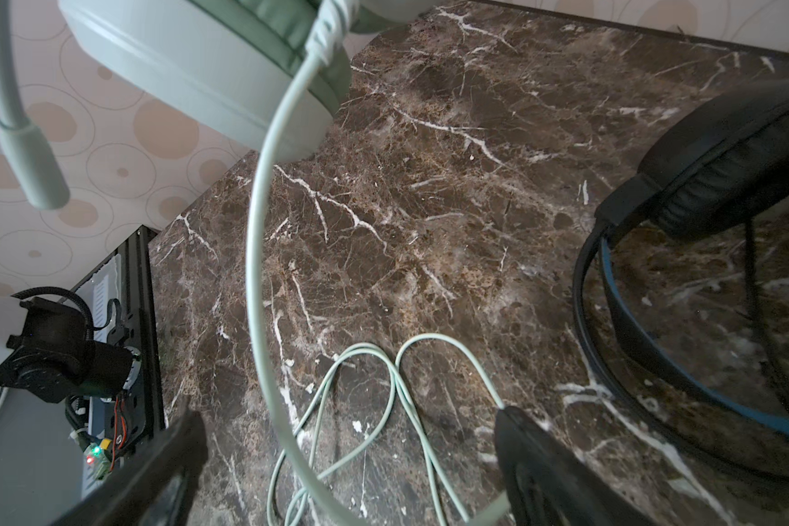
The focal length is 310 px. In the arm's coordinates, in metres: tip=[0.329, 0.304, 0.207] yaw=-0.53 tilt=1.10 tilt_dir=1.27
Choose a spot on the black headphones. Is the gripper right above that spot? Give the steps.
Black headphones: at (712, 176)
Going straight down, the gripper lands at: (449, 448)
Gap right in the picture ≈ 0.188 m
Gap up in the picture ≈ 0.122 m
Picture right, in the arm's axes = (cos(yaw), sin(yaw)) = (cos(-0.53), sin(-0.53)) = (0.863, -0.506)
Picture up, in the arm's axes = (-sin(yaw), cos(yaw)) = (0.506, 0.863)
Move = gap right × picture right + gap up × picture up = 0.188 × (0.863, -0.506) + 0.122 × (0.506, 0.863) = (0.224, 0.010) m
New position = tip + move = (0.329, 0.304) + (0.224, 0.010) = (0.553, 0.314) m
Distance to move = √(0.224² + 0.010²) = 0.224 m
Lined up (within 0.02 m)? 0.224 ≥ 0.02, so no
